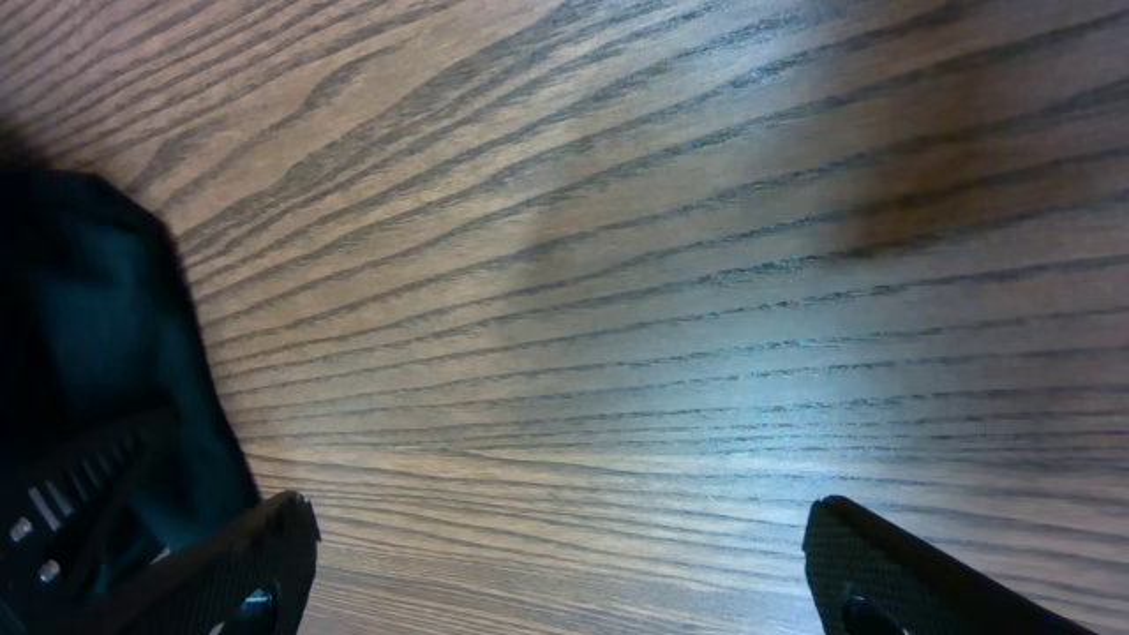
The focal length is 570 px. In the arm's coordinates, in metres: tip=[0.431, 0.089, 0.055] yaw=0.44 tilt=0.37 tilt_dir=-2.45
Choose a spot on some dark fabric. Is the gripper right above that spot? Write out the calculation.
Dark fabric: at (99, 337)
Going straight down, the gripper lands at: (645, 341)
Error right in the picture ~ -0.201 m
Error up in the picture ~ -0.035 m
Picture right, in the arm's axes = (cos(yaw), sin(yaw)) = (cos(0.44), sin(0.44)) = (0.905, 0.426)
Picture up, in the arm's axes = (-sin(yaw), cos(yaw)) = (-0.426, 0.905)
Move = error right * picture right + error up * picture up = -0.201 * (0.905, 0.426) + (-0.035) * (-0.426, 0.905) = (-0.167, -0.117) m
Goal = tip + move = (0.431, 0.089) + (-0.167, -0.117) = (0.264, -0.028) m
Length of the move = sqrt((-0.167)**2 + (-0.117)**2) = 0.204 m
Lined up (within 0.02 m)? 0.204 >= 0.02, so no
